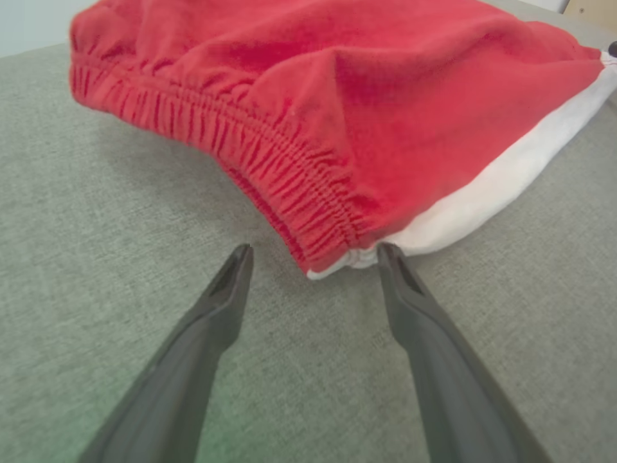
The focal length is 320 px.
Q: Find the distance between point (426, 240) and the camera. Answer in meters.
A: It's roughly 0.124 m from the lens.
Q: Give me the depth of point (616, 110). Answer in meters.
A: Roughly 0.233 m.
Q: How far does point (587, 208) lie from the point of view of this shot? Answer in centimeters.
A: Maybe 16.0 cm.
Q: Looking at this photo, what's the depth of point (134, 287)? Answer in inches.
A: Estimated at 4.2 in.
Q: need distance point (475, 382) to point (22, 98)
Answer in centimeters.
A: ~24.9 cm
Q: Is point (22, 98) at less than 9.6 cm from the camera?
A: no
